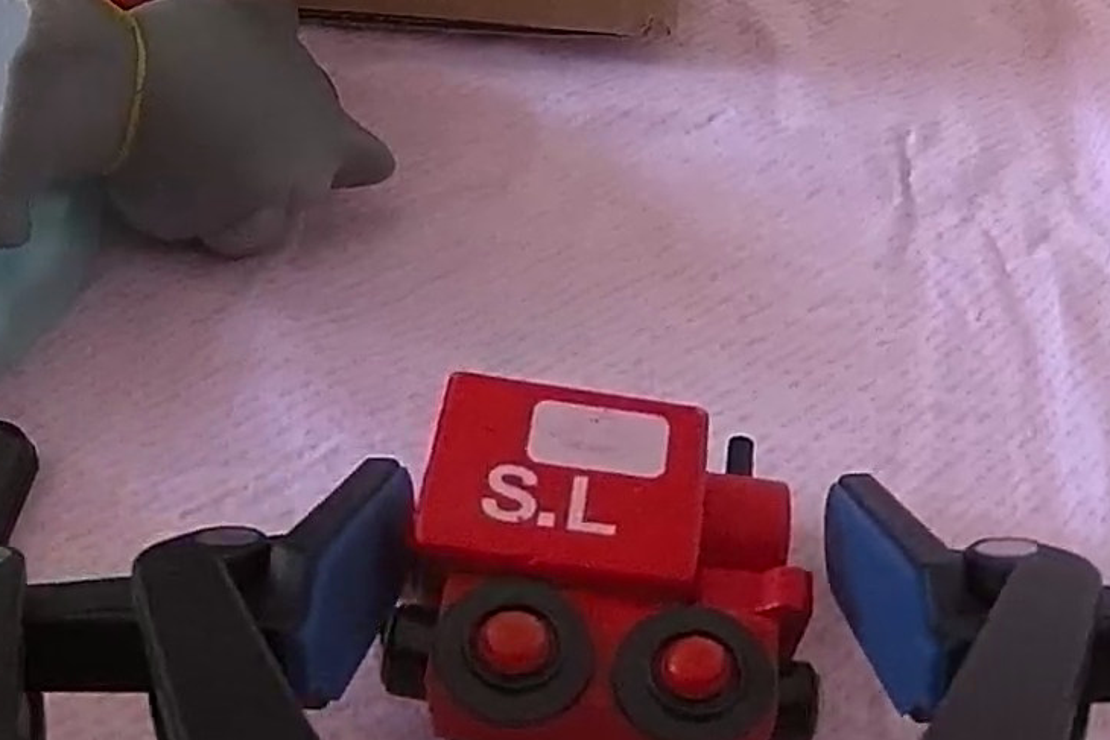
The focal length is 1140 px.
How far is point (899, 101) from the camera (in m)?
0.24
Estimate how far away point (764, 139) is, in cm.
22.6
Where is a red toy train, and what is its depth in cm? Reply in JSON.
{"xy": [604, 602], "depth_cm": 11.8}
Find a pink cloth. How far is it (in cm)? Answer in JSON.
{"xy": [943, 204], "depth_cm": 21.9}
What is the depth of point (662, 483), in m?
0.13
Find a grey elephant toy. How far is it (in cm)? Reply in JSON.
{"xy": [199, 108], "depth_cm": 17.5}
